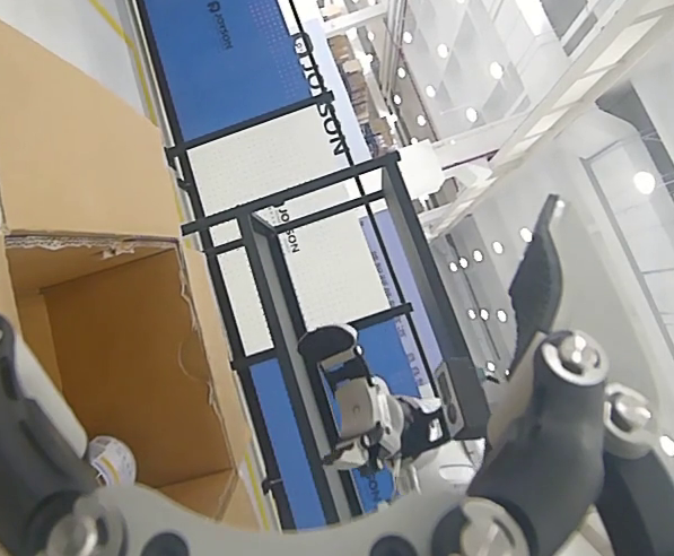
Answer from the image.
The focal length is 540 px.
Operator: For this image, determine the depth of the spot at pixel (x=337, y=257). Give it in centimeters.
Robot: Roughly 332.7 centimeters from the viewpoint.
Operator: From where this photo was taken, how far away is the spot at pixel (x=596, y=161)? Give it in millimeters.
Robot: The camera is 5483 millimeters from the spot at pixel (x=596, y=161).
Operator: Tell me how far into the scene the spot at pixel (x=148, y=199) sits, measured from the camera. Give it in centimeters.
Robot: I'd say 45.3 centimeters.
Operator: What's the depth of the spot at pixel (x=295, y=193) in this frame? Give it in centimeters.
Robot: Roughly 116.5 centimeters from the viewpoint.
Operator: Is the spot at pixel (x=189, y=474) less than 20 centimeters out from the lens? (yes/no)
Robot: no
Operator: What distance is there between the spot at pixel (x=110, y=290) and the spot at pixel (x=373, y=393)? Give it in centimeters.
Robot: I get 28.1 centimeters.
